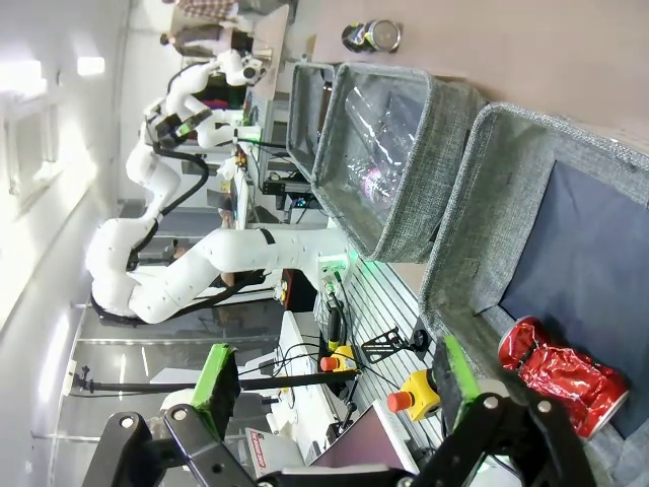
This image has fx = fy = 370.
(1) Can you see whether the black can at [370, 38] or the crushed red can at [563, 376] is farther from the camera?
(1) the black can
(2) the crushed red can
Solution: (1)
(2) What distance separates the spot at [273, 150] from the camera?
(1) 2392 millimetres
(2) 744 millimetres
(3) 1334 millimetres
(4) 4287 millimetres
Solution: (1)
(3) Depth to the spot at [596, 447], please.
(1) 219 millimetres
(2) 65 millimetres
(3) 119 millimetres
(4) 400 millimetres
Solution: (1)
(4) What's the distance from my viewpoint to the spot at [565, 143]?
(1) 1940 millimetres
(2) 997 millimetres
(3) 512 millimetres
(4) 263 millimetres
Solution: (4)
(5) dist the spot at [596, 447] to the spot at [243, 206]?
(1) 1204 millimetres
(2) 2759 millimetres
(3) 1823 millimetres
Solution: (2)
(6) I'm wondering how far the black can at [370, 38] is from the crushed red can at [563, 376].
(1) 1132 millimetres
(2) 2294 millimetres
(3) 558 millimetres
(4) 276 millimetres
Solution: (3)
